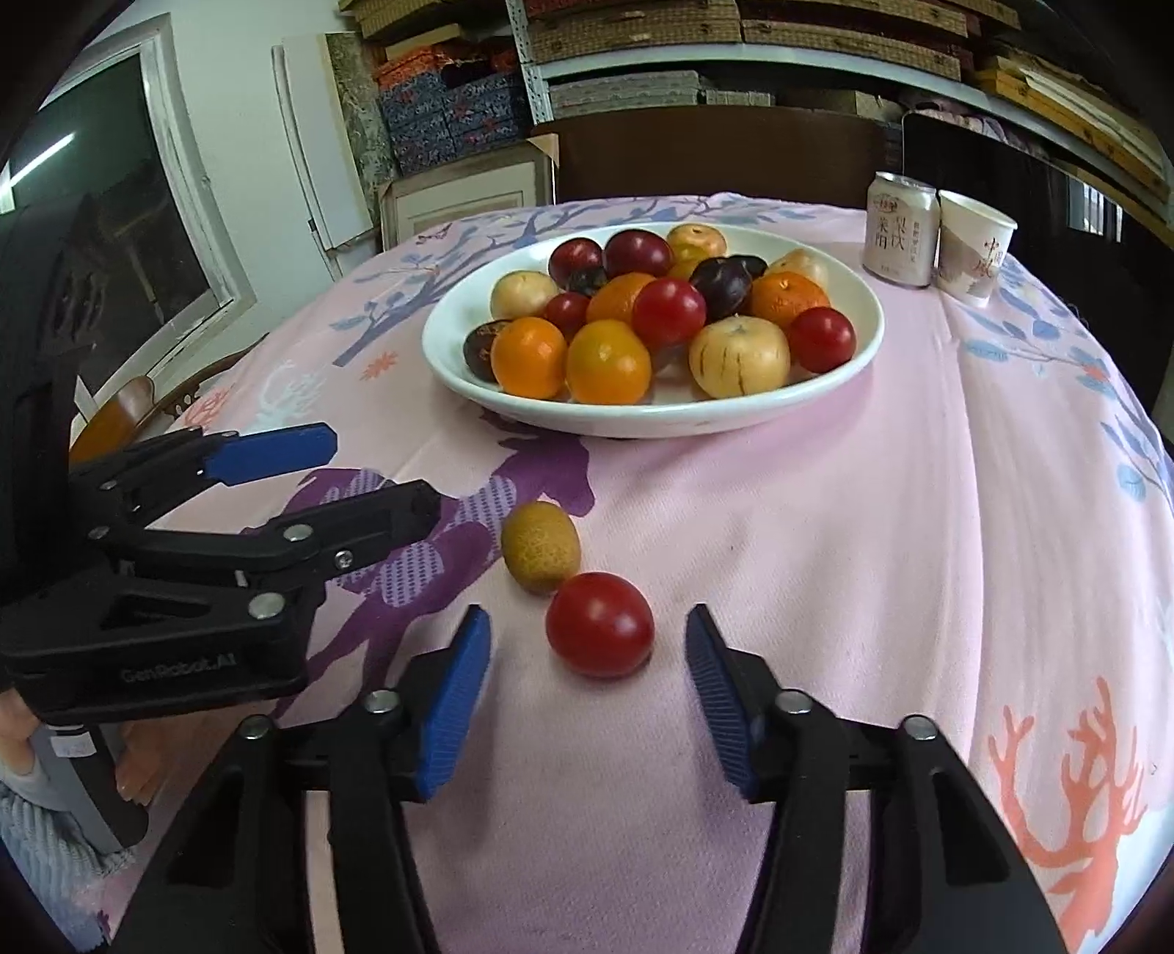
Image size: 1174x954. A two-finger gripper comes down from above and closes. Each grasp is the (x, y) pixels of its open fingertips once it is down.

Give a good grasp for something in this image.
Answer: [[519, 665], [686, 608]]

